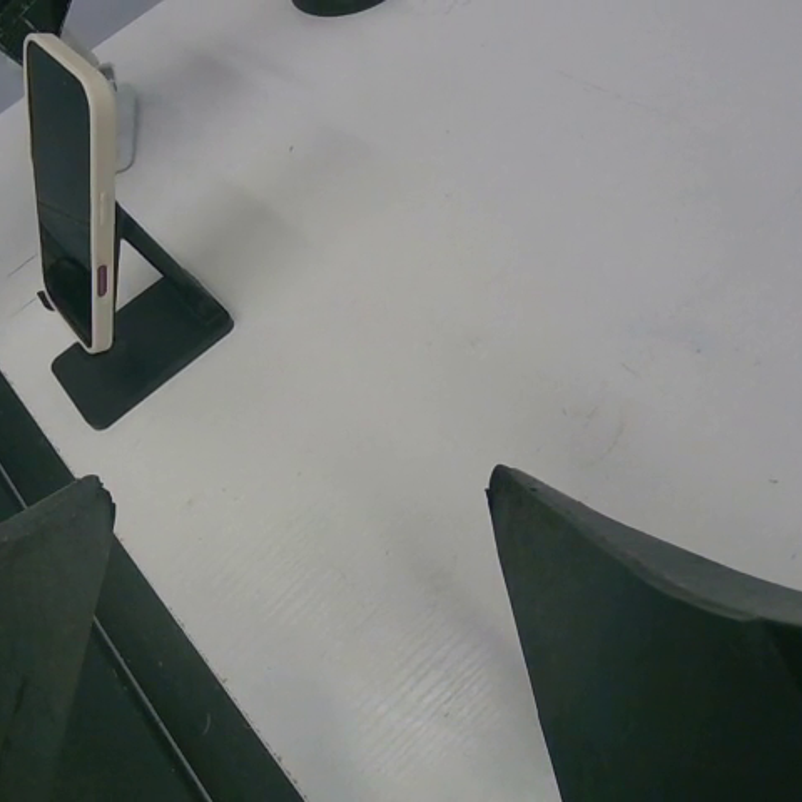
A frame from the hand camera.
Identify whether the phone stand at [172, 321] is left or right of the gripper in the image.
left

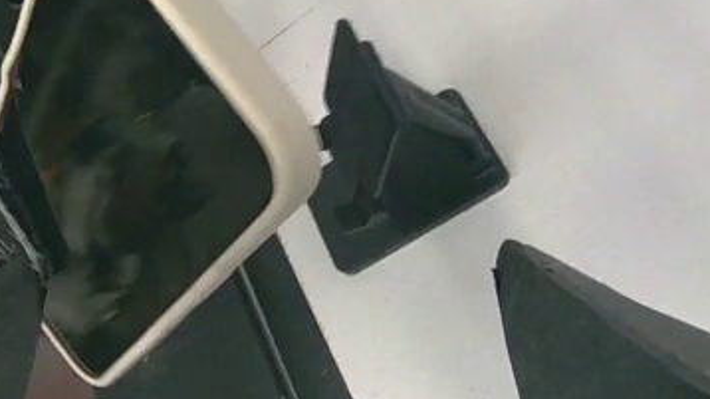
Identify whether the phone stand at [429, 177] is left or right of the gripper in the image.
right

